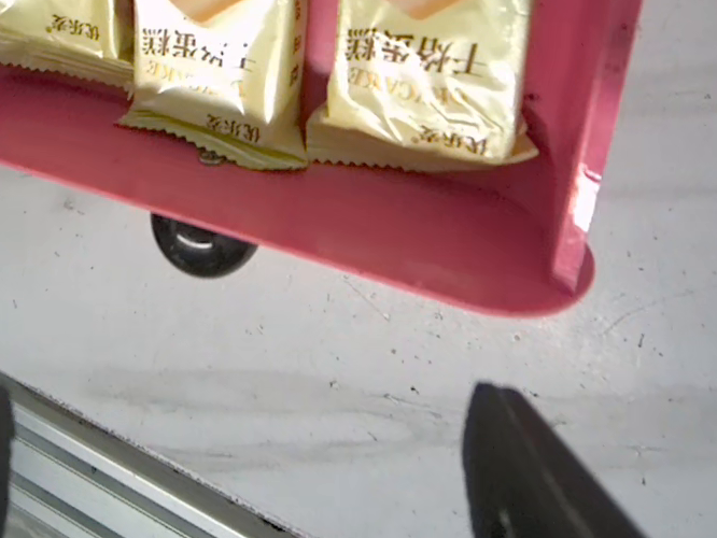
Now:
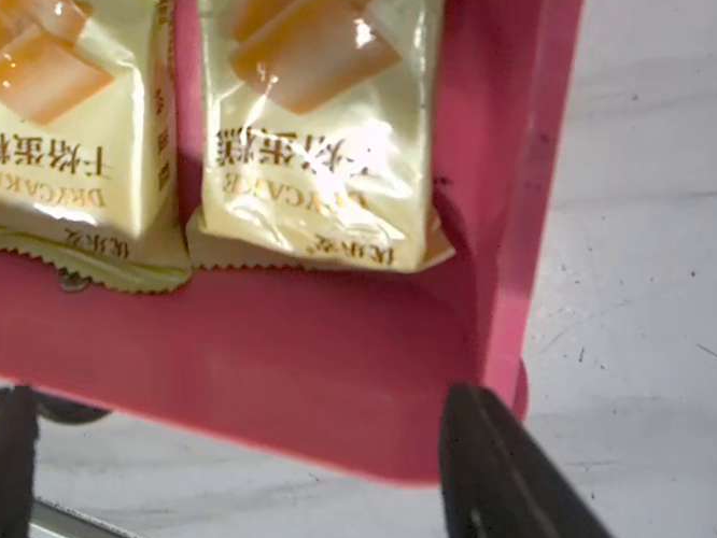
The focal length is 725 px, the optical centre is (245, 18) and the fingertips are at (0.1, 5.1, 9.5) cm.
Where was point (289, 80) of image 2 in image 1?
out of view
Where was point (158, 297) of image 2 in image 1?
[281, 175]
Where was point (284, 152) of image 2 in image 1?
[401, 51]
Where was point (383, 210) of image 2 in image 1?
[481, 106]
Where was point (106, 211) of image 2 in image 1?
[243, 100]
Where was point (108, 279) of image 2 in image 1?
[239, 159]
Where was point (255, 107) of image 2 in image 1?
[380, 11]
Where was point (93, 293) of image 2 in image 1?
[225, 168]
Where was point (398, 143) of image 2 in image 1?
[497, 47]
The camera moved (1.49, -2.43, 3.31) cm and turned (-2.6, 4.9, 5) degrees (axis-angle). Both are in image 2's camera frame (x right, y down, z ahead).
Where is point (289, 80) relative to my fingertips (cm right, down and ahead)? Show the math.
In image 1: out of view, so can't triangulate
Depth ≈ 13.2 cm
Right of the camera = (x - centre x) × depth / focal length = (289 - 245) × 13.2 / 725 = 0.8 cm
Down from the camera = (y - centre y) × depth / focal length = (80 - 18) × 13.2 / 725 = 1.1 cm
Offset = (right, down, depth) - fingertips = (0.8, 1.1, 13.2) - (0.1, 5.1, 9.5) = (0.7, -4.0, 3.7) cm
If I closed now, would that point be between the fingertips? no
